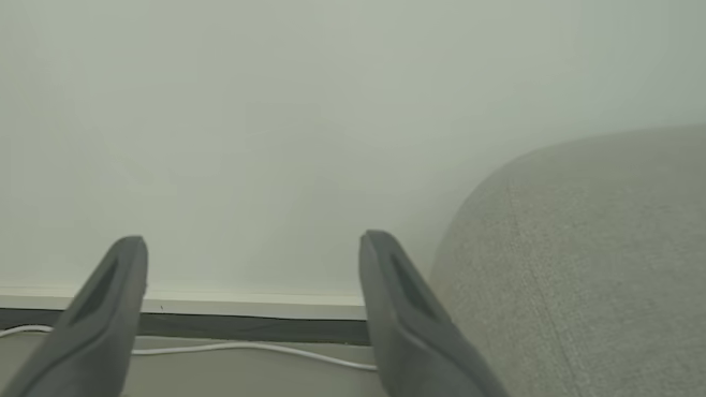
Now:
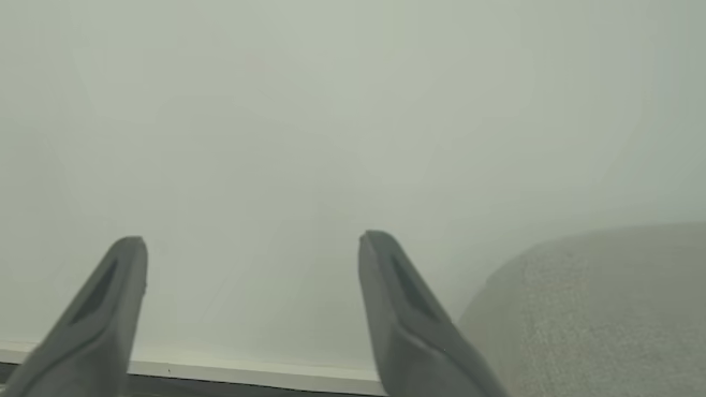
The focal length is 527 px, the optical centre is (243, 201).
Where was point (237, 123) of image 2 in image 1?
[219, 50]
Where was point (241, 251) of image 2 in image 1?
[229, 184]
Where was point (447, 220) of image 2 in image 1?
[434, 142]
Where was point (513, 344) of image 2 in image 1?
[502, 247]
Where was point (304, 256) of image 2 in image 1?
[292, 186]
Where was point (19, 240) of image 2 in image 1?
[3, 184]
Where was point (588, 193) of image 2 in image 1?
[574, 108]
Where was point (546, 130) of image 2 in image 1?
[533, 43]
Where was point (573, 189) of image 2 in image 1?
[559, 104]
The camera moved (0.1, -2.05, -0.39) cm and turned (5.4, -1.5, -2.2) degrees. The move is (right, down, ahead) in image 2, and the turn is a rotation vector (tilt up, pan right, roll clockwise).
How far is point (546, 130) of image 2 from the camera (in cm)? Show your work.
Same point in image 1: (533, 43)
Lens distortion: small
Without the rotation = (533, 43) rotated by (-5.4, 1.5, 2.2) degrees = (549, 105)
Disparity in y = 105 − 130 = -25 px
Pixels from centre = 105 − 201 = -96 px
Depth = (focal length × move down − pixels from centre × move ahead) / disparity = (527 × (-2.05) − (-96) × (-0.39)) / (-25) = (-1080.35 − 37.44) / (-25) = -1117.79 / (-25) = 44.7 cm
